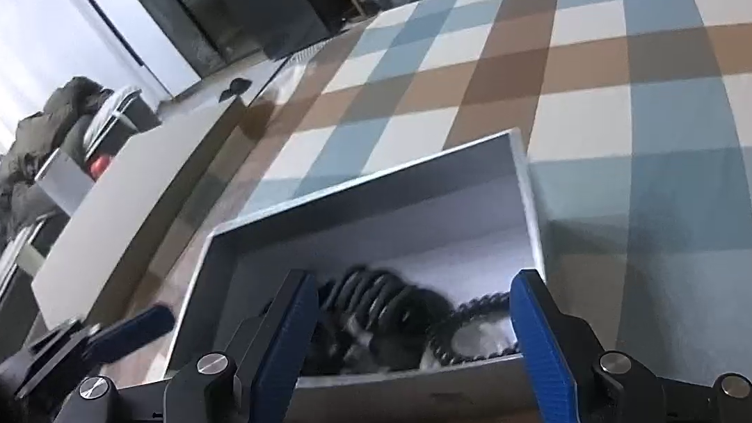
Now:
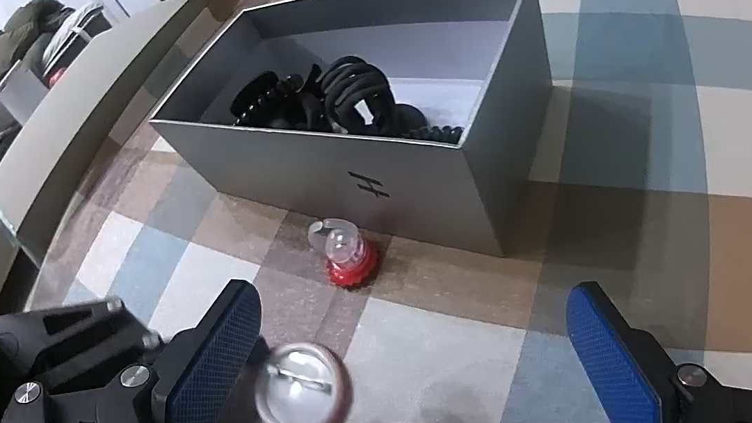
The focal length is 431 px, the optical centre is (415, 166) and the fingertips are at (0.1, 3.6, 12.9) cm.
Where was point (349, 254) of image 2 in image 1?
out of view
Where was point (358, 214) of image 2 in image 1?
[403, 415]
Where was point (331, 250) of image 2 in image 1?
out of view
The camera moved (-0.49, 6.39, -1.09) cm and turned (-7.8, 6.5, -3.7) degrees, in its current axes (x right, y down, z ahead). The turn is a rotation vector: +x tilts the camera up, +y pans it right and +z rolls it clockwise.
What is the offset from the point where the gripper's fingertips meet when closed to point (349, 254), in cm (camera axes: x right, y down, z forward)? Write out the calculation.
Same point in image 1: out of view, so can't triangulate
Depth ≈ 16.7 cm
Right of the camera = (x - centre x) × depth / focal length = (349 - 415) × 16.7 / 431 = -2.6 cm
Down from the camera = (y - centre y) × depth / focal length = (254 - 166) × 16.7 / 431 = 3.4 cm
From the fingertips = (right, down, depth) - fingertips = (-2.6, 3.4, 16.7) - (0.1, 3.6, 12.9) = (-2.7, -0.2, 3.8) cm
Would the fingertips close on that exact spot? no
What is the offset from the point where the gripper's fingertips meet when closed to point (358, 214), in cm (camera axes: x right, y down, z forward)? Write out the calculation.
Same point in image 1: (403, 415)
Lens distortion: too large to triangulate
Depth ≈ 17.9 cm
Right of the camera = (x - centre x) × depth / focal length = (358 - 415) × 17.9 / 431 = -2.4 cm
Down from the camera = (y - centre y) × depth / focal length = (214 - 166) × 17.9 / 431 = 2.0 cm
From the fingertips = (right, down, depth) - fingertips = (-2.4, 2.0, 17.9) - (0.1, 3.6, 12.9) = (-2.5, -1.6, 5.0) cm
Would the fingertips close on that exact spot? no
